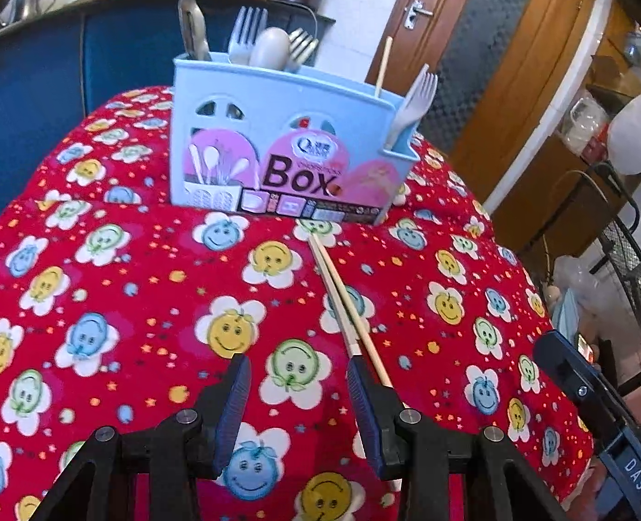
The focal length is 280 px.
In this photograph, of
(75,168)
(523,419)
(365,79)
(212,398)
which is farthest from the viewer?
(365,79)

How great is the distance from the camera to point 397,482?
0.373 feet

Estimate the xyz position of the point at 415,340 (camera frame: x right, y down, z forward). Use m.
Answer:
(0.065, 0.052, 0.179)

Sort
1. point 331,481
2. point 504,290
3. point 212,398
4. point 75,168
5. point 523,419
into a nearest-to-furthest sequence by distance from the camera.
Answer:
point 212,398
point 331,481
point 523,419
point 75,168
point 504,290

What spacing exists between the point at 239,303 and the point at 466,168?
154.2cm

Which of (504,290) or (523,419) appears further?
(504,290)

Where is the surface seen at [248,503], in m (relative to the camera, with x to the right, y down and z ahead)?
(-0.031, 0.109, 0.092)

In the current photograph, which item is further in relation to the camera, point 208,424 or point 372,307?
point 372,307

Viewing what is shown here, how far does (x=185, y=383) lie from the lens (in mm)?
121

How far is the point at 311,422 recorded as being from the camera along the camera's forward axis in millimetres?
127

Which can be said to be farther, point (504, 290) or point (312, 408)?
point (504, 290)

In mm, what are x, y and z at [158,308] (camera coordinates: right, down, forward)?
(-92, 26, 142)

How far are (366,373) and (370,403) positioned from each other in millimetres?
18

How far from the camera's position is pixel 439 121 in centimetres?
125.5

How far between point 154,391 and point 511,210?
1.55 meters

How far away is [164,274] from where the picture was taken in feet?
0.51

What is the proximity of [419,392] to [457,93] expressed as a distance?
4.824 feet

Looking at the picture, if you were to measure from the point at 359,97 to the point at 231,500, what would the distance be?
9.14 inches

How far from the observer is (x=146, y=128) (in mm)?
264

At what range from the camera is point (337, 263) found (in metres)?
0.20

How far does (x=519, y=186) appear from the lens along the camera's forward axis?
1144 mm

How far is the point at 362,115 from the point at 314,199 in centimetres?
7.5

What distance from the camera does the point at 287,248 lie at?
0.20 m
